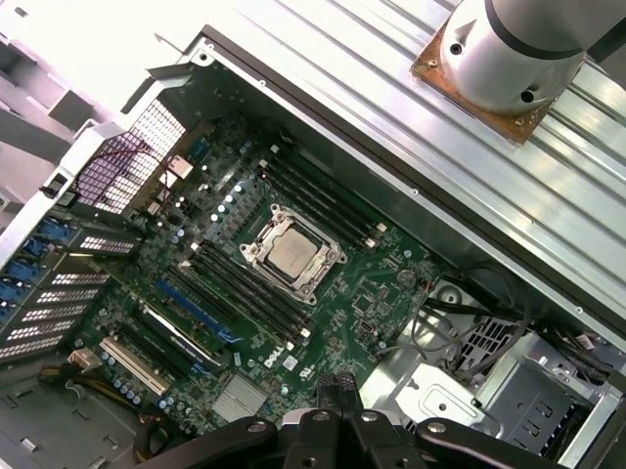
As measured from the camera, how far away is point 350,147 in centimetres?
27.7

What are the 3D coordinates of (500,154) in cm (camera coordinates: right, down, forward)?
(21.6, -9.8, 44.5)

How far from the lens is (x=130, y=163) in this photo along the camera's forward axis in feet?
1.16

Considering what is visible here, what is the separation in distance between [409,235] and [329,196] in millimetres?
97

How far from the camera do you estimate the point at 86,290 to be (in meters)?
0.39

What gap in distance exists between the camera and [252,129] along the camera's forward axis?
436 mm

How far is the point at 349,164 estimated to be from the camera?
354 millimetres

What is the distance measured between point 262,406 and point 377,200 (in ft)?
0.81

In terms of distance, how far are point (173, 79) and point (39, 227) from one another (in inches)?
6.20

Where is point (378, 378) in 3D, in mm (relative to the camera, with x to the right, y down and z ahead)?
(70, 152, 420)

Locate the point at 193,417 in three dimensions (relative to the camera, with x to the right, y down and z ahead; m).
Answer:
(-0.127, 0.189, 0.406)

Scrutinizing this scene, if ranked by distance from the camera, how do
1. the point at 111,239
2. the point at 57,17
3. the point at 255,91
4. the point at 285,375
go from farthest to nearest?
the point at 57,17, the point at 285,375, the point at 111,239, the point at 255,91

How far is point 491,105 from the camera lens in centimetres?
43.1

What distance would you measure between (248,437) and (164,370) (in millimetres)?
358

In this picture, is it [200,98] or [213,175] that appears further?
[213,175]

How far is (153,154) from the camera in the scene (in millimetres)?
377

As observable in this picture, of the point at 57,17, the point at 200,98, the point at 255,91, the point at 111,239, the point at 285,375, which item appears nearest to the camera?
the point at 255,91

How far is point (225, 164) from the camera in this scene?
0.43 m

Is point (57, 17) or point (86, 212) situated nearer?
point (86, 212)

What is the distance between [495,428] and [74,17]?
64.5 centimetres

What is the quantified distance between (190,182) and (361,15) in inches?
11.34

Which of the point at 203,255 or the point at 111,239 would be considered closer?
the point at 111,239

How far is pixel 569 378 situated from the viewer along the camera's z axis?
0.868ft
